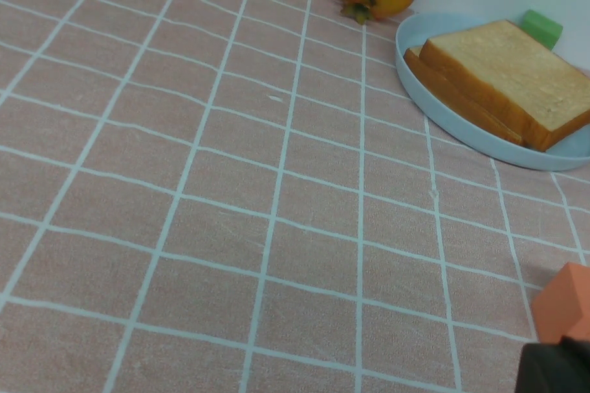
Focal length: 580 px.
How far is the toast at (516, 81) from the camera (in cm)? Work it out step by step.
Actual span ≈ 12.6 cm
Edge pixels: (448, 33), (581, 127)
Span in the image = √((581 − 448)² + (127 − 33)²) = 163 px
Depth = focal length × actual span / span in the image = 580 × 12.6 / 163 = 44.8 cm
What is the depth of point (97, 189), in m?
0.295
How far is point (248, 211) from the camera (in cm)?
32.9
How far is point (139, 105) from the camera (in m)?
0.357
